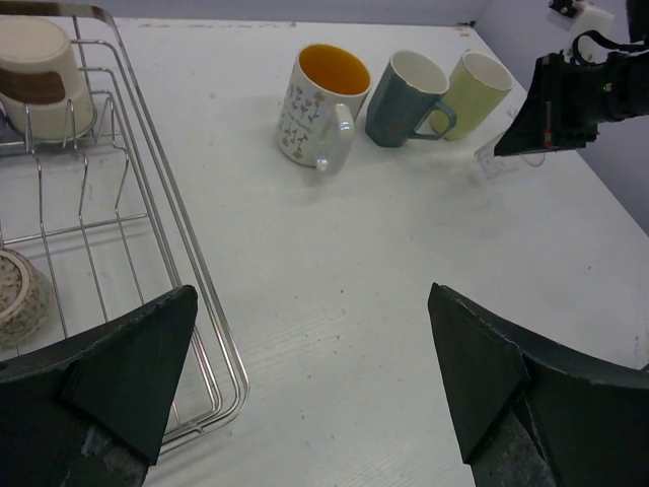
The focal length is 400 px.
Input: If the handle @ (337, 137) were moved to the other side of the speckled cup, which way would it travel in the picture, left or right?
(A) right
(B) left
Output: (B)
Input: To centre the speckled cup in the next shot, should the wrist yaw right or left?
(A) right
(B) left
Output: (B)
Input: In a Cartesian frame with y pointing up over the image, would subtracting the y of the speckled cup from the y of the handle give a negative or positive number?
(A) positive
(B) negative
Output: (A)
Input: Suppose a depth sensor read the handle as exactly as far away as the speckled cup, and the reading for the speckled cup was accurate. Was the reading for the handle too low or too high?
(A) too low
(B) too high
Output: (A)
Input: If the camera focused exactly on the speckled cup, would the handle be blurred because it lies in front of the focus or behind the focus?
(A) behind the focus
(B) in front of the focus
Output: (A)
